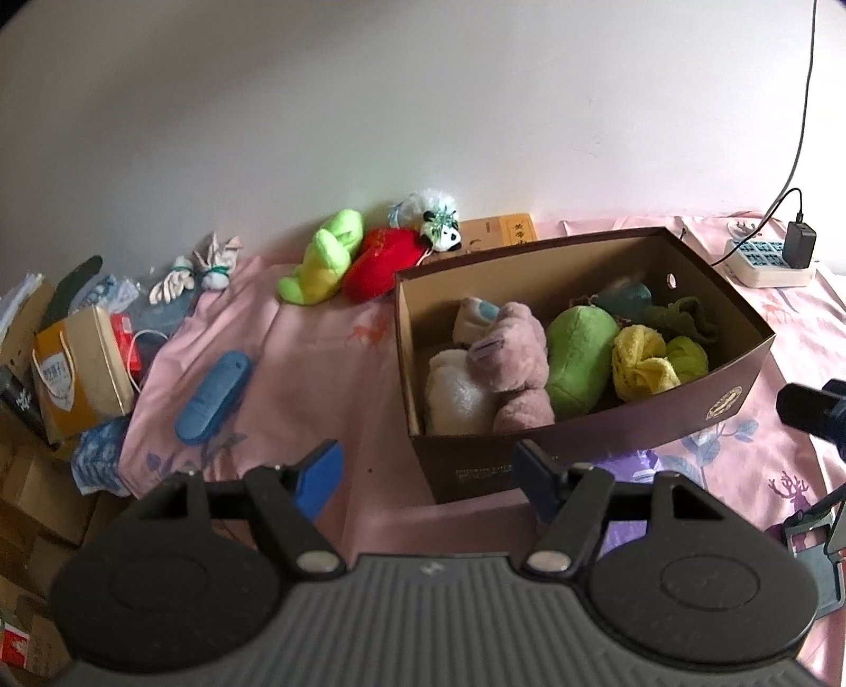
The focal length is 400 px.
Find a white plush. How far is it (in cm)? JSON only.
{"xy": [459, 406], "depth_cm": 30.6}
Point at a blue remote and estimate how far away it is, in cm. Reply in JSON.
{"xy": [215, 397], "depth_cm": 44.4}
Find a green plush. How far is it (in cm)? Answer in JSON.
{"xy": [682, 318], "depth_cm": 33.0}
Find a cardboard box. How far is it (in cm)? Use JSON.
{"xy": [542, 275], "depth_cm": 41.4}
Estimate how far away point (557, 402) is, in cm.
31.2
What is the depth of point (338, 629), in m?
0.045
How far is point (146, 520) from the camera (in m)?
0.061
